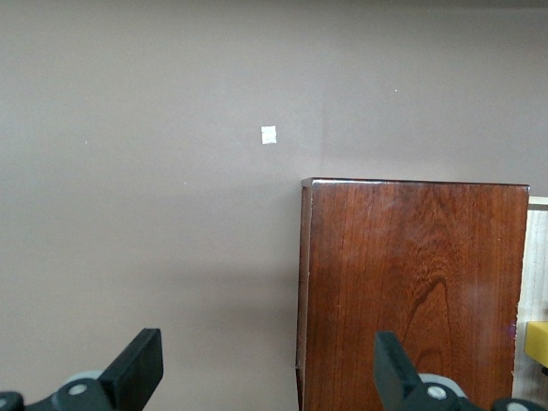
1. Say whether the spot at (226, 167) sits closer to the lens than the spot at (479, 396) does. Answer yes or no.
No
2. which one is more distant the spot at (229, 129) or the box at pixel (411, 297)
spot at (229, 129)
3. Need depth of the spot at (484, 163) from the camera. (Unit: centimetres)
63
4. So how far is the spot at (49, 245) from the box at pixel (411, 297)? (Unit: centimetres)
60
5. how far is the spot at (127, 256) from the spot at (484, 163) in real life
(Unit: centimetres)
65
6. Estimate the camera's range to the spot at (465, 92). (Unit: centimetres)
62
